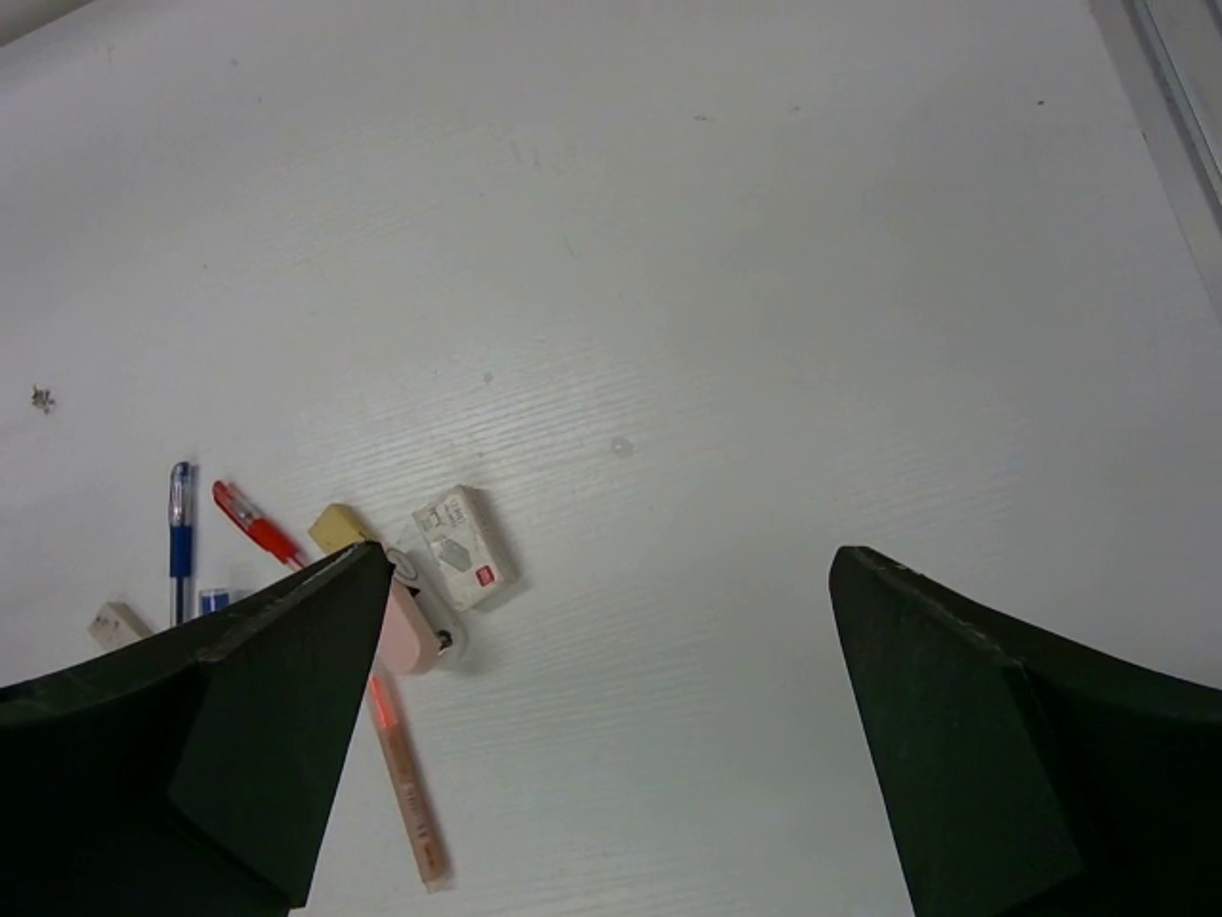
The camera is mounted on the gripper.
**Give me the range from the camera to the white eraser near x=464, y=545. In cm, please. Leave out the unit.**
36.5

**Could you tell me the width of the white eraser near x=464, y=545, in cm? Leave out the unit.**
3.1

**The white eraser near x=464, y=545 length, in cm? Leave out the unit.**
5.4

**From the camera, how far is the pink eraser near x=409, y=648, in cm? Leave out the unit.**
34.3

